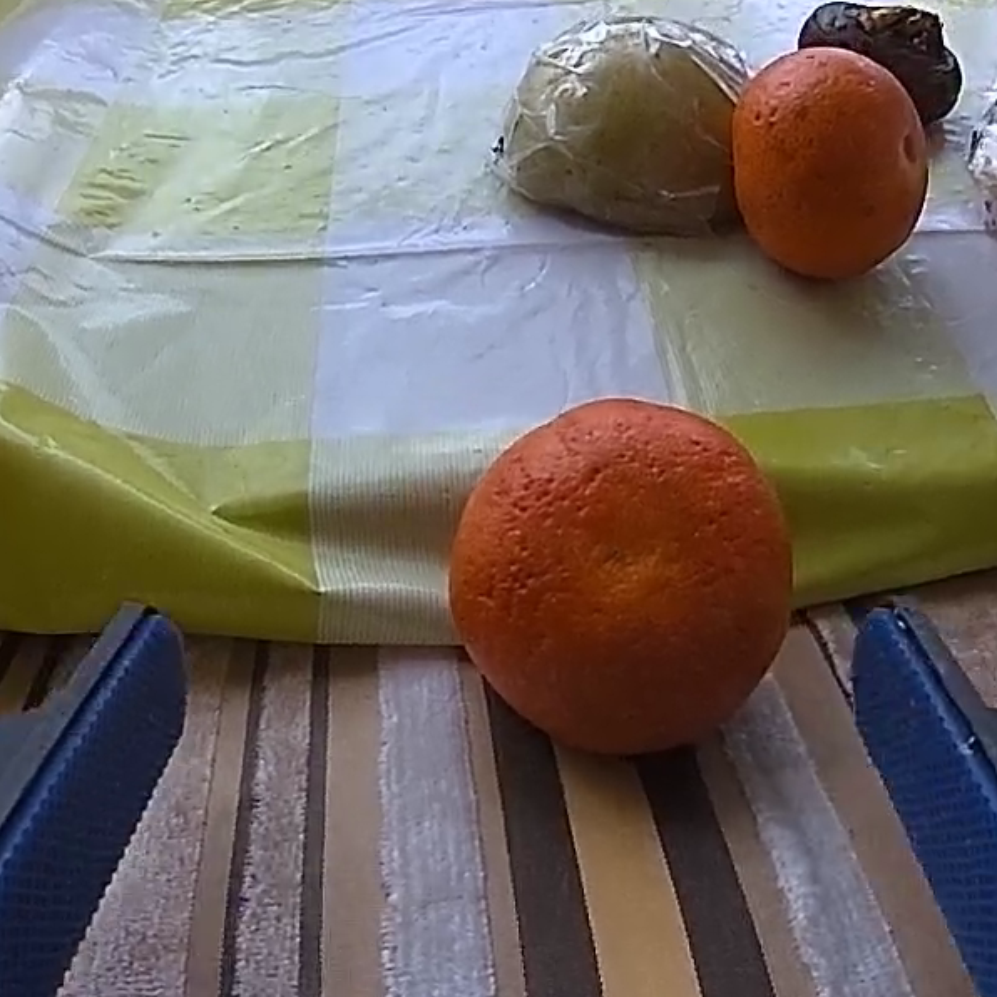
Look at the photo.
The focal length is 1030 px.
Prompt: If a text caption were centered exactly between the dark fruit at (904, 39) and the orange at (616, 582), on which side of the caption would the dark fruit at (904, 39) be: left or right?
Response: right

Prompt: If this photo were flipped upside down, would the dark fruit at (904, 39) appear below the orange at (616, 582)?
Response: yes

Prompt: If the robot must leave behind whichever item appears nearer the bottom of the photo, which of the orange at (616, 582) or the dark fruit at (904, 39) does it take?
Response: the dark fruit

